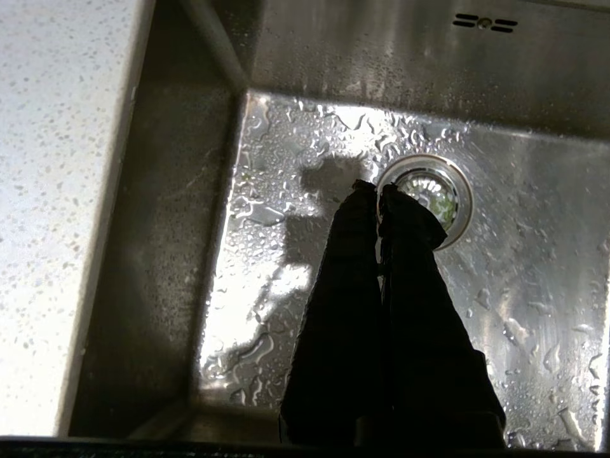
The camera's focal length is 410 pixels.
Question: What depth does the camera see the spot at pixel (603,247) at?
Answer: 0.461 metres.

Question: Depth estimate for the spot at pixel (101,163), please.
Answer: 0.295 metres.

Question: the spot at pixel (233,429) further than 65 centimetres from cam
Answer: No.

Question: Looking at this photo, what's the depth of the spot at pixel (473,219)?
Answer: 0.478 metres.

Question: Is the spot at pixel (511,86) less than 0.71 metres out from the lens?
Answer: Yes.

